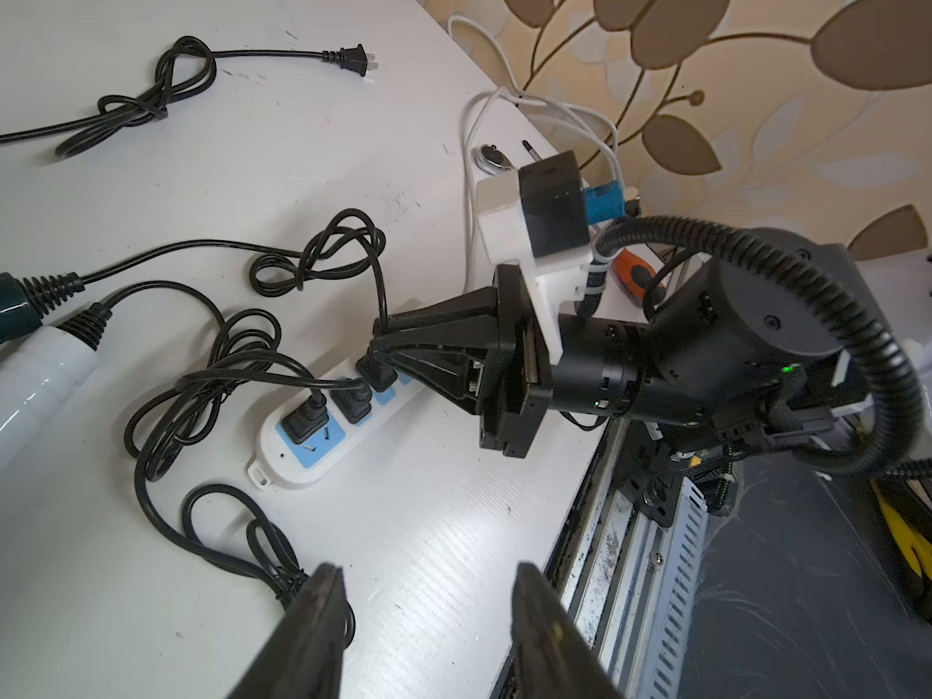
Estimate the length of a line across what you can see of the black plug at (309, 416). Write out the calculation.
Real size ≈ 3.2 cm
Opposite edges: (287, 435), (326, 402)
Apparent size = √((326 − 287)² + (435 − 402)²) = 51 px
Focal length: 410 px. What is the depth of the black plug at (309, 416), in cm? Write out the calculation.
Depth = focal length × real size ÷ apparent size = 410 × 3.2 ÷ 51 = 25.7 cm
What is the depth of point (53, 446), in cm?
23.4
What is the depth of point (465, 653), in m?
0.285
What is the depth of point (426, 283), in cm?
38.8
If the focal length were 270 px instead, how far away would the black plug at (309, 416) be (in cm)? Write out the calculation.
Depth = focal length × real size ÷ apparent size = 270 × 3.2 ÷ 51 = 16.9 cm
